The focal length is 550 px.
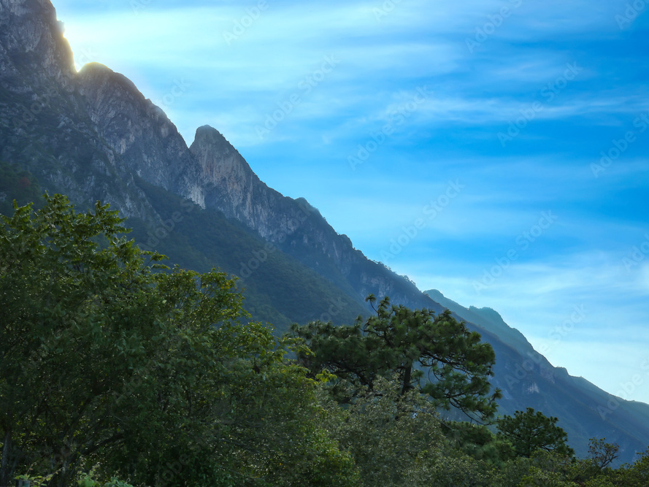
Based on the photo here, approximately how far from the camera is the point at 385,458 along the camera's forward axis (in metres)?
20.6

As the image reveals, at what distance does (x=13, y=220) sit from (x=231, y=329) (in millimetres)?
6194

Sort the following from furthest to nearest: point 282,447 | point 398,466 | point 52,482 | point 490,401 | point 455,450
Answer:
point 490,401 > point 455,450 > point 398,466 > point 282,447 > point 52,482

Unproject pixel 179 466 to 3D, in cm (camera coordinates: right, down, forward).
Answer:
(-370, 570, 1408)

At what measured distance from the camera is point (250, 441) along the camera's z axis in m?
15.5

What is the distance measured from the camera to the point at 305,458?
15.9 m

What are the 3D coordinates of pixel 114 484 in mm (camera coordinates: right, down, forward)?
(-3421, 3927, 9019)

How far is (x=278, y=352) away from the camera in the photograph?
16.3 meters

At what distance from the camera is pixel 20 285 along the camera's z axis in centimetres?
1303

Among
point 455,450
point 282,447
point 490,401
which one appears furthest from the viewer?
point 490,401

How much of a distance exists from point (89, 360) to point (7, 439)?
7.95ft

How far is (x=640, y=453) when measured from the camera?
2901cm

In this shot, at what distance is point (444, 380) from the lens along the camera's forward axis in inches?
1410

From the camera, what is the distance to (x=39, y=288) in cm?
1336

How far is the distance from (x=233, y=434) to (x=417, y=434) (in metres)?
10.4

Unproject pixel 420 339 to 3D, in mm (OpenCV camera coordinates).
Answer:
(6592, 6591, 37236)

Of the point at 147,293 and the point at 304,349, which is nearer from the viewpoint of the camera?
the point at 147,293

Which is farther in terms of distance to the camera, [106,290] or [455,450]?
[455,450]

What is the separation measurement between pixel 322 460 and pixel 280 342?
371 cm

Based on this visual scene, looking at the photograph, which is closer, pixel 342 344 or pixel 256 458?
pixel 256 458

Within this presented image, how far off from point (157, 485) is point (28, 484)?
612 cm

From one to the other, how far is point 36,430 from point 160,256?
17.4ft

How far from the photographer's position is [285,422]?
15.7 m
